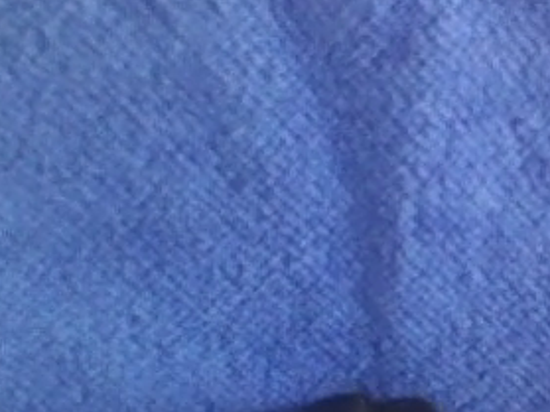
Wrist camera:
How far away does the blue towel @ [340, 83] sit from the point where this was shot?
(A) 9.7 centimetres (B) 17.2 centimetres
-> (A)
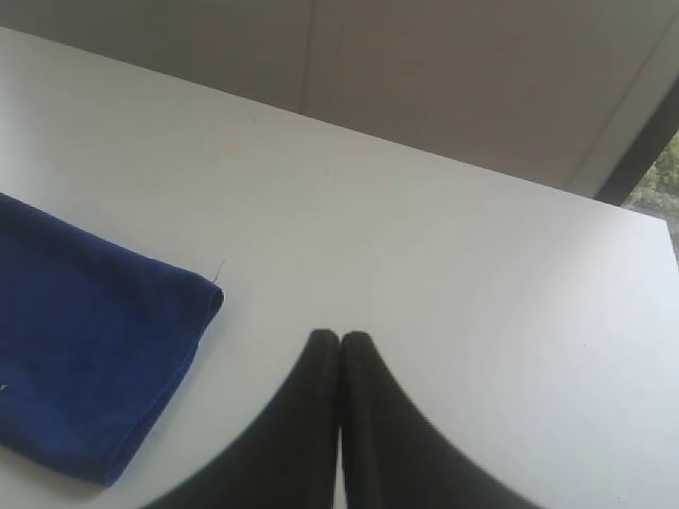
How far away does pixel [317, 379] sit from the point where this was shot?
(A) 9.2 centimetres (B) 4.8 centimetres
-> (A)
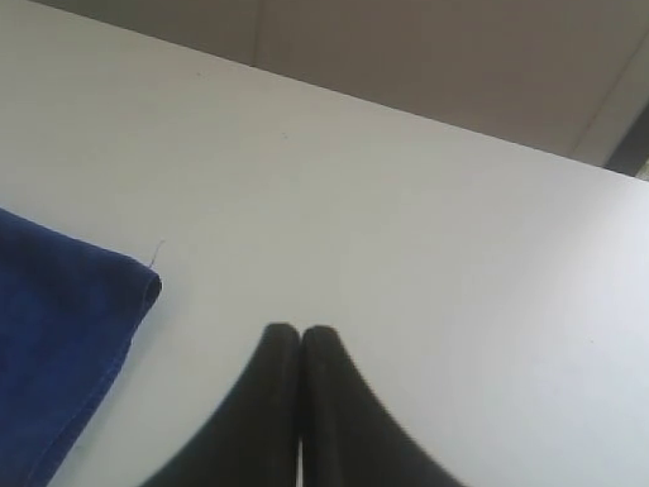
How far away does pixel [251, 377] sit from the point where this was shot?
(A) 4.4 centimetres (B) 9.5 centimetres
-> (B)
